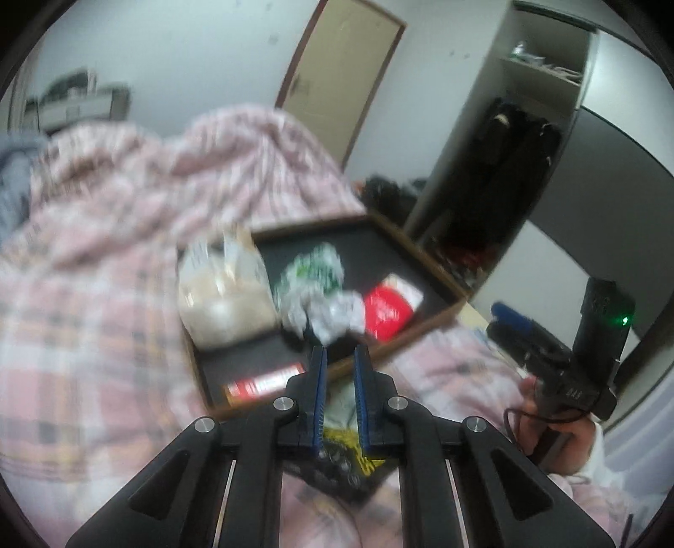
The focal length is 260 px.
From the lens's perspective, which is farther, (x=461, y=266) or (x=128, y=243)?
(x=461, y=266)

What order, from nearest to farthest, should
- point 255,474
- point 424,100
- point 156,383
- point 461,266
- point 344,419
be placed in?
1. point 255,474
2. point 156,383
3. point 344,419
4. point 461,266
5. point 424,100

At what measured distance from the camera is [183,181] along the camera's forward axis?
374 millimetres

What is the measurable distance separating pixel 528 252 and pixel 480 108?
65.5cm

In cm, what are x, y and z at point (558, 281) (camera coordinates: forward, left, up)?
(65.2, -74.5, 1.7)

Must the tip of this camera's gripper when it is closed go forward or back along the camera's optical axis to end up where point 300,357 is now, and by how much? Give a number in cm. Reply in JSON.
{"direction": "forward", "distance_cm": 12.1}

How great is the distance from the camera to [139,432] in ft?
0.363

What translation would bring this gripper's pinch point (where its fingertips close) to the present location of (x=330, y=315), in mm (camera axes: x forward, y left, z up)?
(103, 8, 8)

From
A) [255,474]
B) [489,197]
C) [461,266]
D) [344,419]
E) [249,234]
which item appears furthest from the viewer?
[461,266]

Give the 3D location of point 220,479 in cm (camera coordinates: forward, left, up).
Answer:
(5.5, 3.5, -5.7)

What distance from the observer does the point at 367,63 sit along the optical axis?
160.4cm

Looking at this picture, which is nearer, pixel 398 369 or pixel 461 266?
pixel 398 369

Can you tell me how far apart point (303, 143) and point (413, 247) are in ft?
1.522

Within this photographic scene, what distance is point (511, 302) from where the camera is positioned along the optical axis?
0.809 meters

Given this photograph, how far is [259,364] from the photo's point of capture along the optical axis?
23.6cm

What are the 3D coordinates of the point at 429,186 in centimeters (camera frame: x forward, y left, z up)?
(108.4, -41.3, 45.9)

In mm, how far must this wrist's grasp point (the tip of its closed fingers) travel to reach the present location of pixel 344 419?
122

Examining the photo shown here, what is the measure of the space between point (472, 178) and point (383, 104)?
139.3 centimetres

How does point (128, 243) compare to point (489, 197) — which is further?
point (489, 197)

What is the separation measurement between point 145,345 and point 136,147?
1.695 ft

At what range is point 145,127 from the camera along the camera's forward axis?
3.876 ft

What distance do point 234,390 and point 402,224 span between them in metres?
1.197

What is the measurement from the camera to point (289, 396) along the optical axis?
8.6cm

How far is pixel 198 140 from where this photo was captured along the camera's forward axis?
0.380 metres

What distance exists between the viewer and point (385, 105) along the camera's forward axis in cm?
181.0

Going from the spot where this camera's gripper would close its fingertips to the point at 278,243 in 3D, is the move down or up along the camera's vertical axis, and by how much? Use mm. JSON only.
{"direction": "up", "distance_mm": 96}

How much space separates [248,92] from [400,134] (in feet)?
3.971
